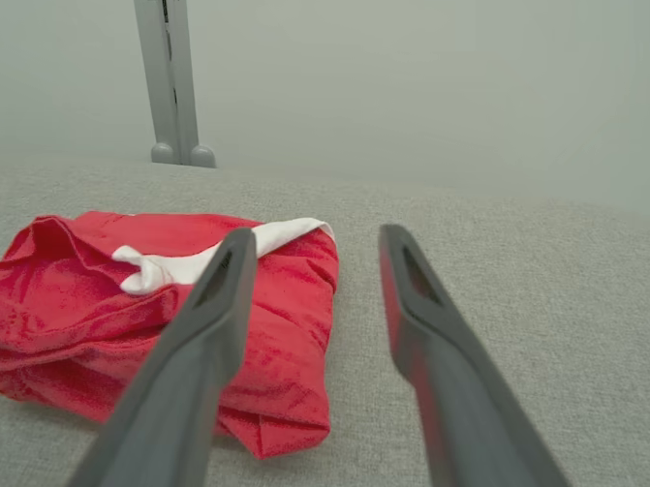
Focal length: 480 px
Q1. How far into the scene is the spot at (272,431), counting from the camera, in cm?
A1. The camera is 19.2 cm from the spot at (272,431).

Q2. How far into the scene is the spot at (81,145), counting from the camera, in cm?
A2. The camera is 79.1 cm from the spot at (81,145).

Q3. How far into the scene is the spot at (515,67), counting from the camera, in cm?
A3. The camera is 68.2 cm from the spot at (515,67).

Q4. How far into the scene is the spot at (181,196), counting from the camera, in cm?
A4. The camera is 38.9 cm from the spot at (181,196).

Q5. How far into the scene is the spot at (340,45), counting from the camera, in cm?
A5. The camera is 67.4 cm from the spot at (340,45).

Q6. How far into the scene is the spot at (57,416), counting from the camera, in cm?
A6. The camera is 21.8 cm from the spot at (57,416).

